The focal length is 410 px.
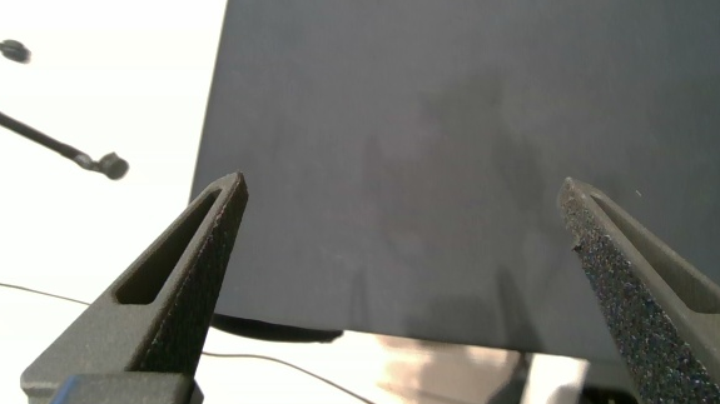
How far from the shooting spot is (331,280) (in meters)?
0.314

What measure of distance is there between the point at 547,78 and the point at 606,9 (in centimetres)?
7.2

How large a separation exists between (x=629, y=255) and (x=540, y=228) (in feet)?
0.689

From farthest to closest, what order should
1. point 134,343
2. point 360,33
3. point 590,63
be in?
point 360,33 > point 590,63 > point 134,343

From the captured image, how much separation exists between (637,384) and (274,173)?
29.5cm

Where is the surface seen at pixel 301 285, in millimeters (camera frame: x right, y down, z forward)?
(-46, 65, 318)

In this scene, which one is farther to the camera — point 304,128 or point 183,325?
point 304,128

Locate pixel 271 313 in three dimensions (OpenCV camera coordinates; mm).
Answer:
(-69, 87, 320)

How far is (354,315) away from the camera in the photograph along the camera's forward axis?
30.4 cm

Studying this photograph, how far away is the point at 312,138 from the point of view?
34.0 centimetres

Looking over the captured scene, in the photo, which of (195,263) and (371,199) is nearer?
(195,263)

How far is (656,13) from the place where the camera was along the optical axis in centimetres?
29.8

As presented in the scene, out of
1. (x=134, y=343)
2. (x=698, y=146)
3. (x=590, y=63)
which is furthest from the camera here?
(x=590, y=63)

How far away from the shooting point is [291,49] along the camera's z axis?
1.185 ft

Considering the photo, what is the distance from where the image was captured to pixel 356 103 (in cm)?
33.8

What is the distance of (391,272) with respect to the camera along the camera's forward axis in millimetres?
305

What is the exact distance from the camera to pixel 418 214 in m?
0.308

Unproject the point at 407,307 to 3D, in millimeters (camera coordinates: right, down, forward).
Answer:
(35, 77, 297)

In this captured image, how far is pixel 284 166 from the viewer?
34.1 cm

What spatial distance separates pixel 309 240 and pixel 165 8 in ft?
0.942

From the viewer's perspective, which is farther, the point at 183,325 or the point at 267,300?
the point at 267,300

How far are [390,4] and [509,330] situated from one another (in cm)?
28.1
